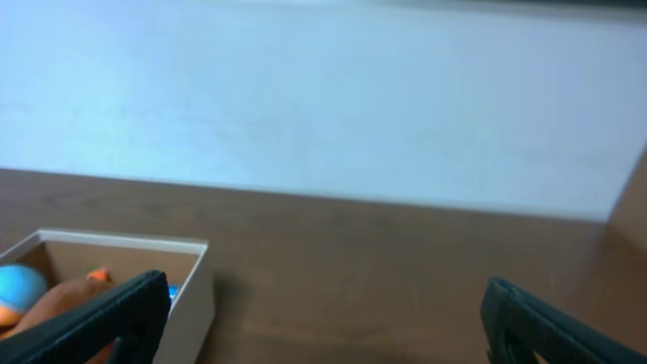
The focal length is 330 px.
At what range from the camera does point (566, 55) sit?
539 millimetres

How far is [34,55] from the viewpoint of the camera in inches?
23.22

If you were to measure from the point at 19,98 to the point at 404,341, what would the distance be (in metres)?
0.80

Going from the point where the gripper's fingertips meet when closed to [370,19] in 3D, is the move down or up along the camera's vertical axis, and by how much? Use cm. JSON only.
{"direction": "up", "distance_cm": 29.7}

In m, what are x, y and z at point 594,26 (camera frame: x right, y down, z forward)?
(0.439, -0.246, 0.520)

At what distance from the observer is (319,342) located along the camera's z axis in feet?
1.19

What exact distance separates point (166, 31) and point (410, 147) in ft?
1.57

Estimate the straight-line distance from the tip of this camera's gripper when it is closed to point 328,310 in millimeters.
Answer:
333

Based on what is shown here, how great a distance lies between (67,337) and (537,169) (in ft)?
2.39

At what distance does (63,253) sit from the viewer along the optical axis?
343 mm

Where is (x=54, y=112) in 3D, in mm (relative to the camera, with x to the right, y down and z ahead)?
(-520, -133, 634)

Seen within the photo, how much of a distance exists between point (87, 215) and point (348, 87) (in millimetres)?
498

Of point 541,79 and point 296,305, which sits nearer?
point 296,305

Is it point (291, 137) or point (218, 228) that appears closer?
point (218, 228)

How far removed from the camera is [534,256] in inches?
21.02

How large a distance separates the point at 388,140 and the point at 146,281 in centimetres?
56.6

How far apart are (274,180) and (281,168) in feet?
0.10

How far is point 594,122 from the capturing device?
0.58 metres

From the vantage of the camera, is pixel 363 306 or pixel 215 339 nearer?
pixel 215 339

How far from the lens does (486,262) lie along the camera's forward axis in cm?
51.1

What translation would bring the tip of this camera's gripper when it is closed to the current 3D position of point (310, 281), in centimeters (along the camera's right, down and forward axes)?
(-1.3, 10.3, 35.2)

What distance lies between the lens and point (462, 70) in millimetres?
556

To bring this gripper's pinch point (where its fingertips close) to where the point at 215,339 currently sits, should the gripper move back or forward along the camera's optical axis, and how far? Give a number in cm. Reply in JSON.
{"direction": "forward", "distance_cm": 26.2}

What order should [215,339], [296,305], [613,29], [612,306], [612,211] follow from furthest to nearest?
[612,211] → [613,29] → [612,306] → [296,305] → [215,339]

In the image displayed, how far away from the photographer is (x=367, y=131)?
0.61 m

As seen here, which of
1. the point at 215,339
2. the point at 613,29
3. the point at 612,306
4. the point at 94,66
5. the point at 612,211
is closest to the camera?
the point at 215,339

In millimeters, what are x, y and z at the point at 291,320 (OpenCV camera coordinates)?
(-34, 165, 386)
